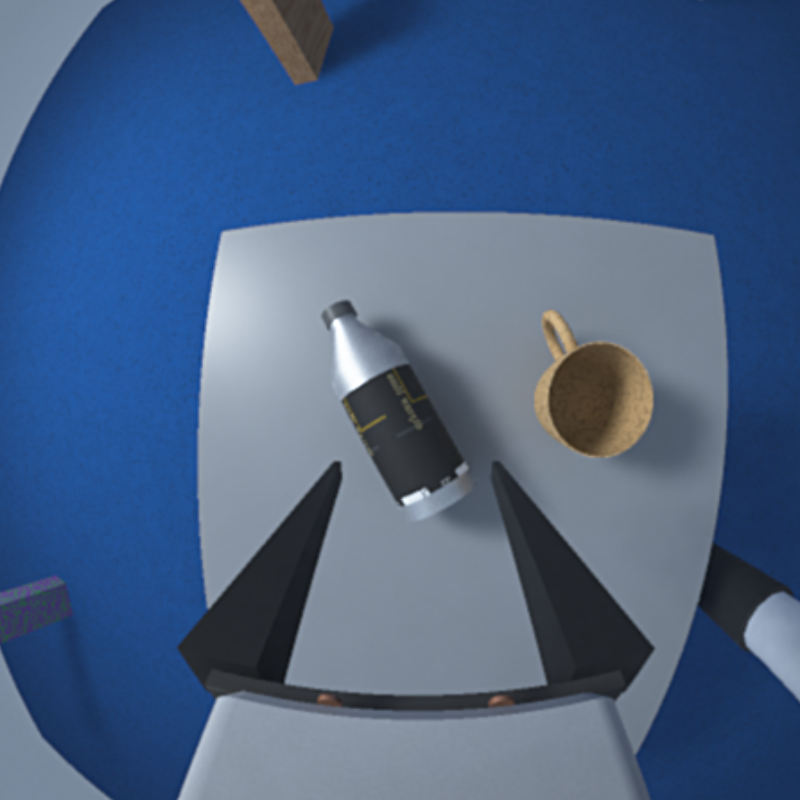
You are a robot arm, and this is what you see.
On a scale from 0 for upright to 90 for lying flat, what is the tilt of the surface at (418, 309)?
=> Approx. 90 deg.
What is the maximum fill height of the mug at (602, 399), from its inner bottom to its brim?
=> Approx. 7.9 cm.
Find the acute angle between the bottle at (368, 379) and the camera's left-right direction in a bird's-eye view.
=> Approx. 61 deg.
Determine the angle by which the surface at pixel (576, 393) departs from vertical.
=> Approx. 90 deg.
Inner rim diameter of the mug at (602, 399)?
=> Approx. 8.0 cm.
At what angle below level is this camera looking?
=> Approx. 78 deg.
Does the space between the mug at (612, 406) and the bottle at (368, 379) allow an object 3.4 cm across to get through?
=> Yes.
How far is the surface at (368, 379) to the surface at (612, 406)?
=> Approx. 21.8 cm.
